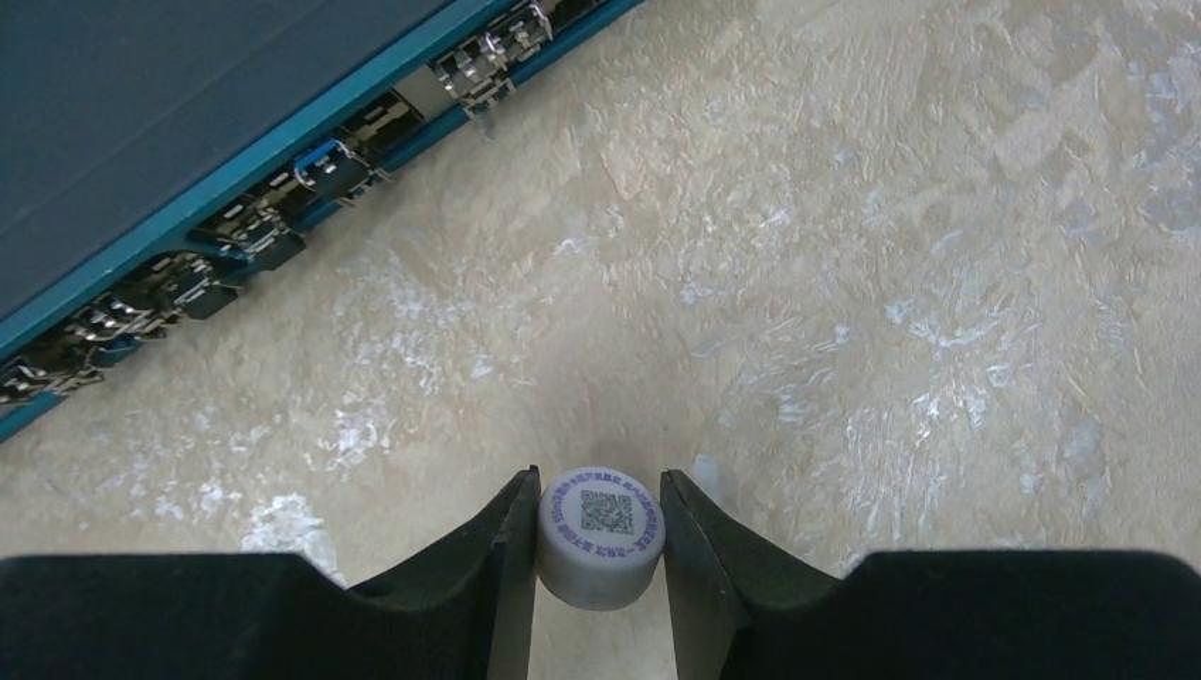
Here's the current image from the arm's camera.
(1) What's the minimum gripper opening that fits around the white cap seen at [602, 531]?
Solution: 2.5 centimeters
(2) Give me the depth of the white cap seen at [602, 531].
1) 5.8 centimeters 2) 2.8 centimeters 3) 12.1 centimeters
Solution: 3) 12.1 centimeters
